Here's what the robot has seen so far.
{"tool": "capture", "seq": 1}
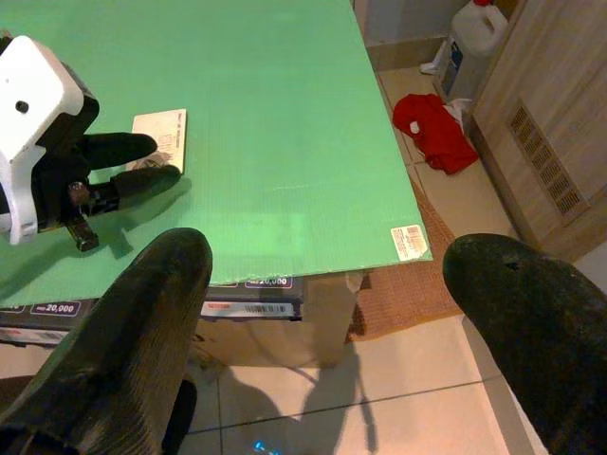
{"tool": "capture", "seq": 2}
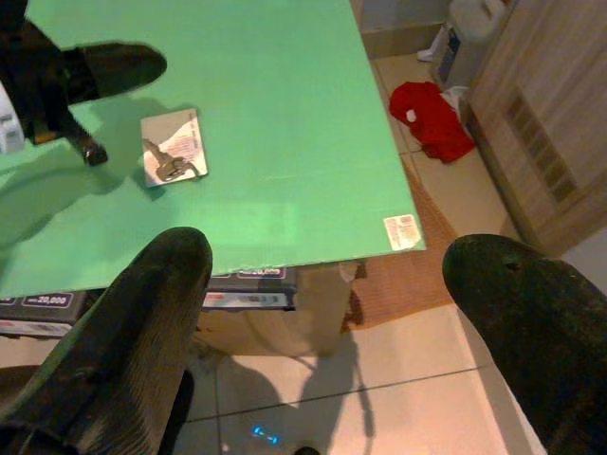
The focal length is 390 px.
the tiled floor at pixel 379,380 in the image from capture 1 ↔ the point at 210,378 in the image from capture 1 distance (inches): 14
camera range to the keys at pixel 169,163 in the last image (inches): 13
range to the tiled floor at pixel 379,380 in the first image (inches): 31
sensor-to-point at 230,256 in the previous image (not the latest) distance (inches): 11
